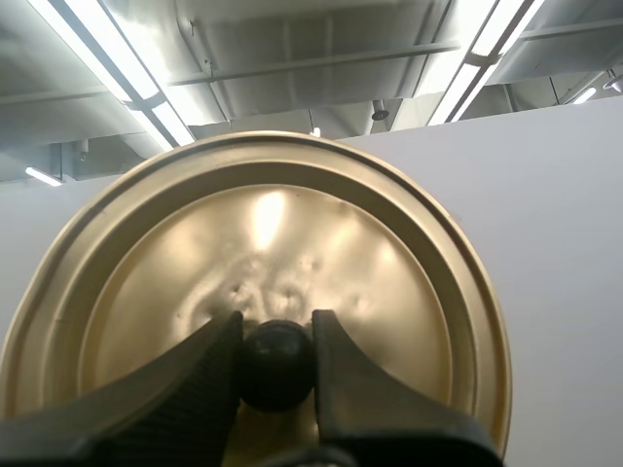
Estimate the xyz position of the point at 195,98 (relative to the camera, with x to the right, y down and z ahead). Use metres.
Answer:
(-0.429, -0.466, 1.310)

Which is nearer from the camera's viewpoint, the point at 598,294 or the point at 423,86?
the point at 598,294

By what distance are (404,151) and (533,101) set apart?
2.087 m

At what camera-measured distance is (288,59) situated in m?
1.188

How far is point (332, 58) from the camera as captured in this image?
1.210 metres

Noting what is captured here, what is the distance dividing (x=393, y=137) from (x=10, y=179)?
212.2 centimetres

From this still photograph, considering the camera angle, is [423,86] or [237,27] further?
[423,86]

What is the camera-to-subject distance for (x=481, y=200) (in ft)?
1.427

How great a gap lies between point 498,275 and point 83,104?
1.523m

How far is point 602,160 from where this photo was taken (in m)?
0.447

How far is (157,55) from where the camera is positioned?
1081 mm

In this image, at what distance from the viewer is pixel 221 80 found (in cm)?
124.1

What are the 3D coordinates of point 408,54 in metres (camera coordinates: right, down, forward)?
(0.297, -0.589, 1.245)

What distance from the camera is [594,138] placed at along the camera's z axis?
0.457m

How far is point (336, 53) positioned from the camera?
1.192 m

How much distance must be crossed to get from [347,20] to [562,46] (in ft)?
3.094

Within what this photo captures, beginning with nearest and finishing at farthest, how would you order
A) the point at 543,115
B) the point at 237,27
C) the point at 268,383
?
the point at 268,383 < the point at 543,115 < the point at 237,27
